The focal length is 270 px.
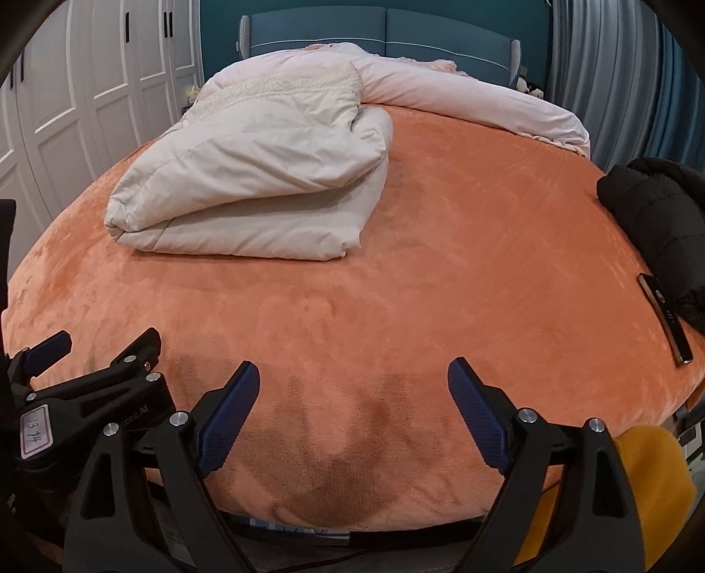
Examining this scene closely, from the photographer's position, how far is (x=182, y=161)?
0.166 metres

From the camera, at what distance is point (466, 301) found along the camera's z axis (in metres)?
0.199

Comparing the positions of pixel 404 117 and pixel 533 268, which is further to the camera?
pixel 404 117

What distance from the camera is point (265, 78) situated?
254 millimetres

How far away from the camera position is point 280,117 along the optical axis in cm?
22.5

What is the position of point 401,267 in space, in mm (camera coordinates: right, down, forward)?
(40, -17, 222)

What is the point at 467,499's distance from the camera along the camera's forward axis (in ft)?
0.339

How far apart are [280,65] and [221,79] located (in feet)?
0.871

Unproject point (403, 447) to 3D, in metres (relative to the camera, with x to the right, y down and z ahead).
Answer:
(0.027, 0.086, 0.127)

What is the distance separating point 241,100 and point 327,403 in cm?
31.3

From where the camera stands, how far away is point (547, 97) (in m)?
1.311

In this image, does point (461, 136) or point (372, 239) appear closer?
point (372, 239)

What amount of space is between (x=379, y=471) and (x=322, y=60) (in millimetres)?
1110

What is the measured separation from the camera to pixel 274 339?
0.170 m

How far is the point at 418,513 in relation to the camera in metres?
0.100

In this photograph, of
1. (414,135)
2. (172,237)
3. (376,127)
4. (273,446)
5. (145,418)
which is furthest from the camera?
(414,135)

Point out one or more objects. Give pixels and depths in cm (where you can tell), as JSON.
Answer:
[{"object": "black jacket", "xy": [661, 220]}, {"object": "phone", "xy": [665, 317]}, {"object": "cream coat", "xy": [264, 176], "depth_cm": 17.2}]

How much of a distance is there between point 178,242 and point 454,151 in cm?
49.6
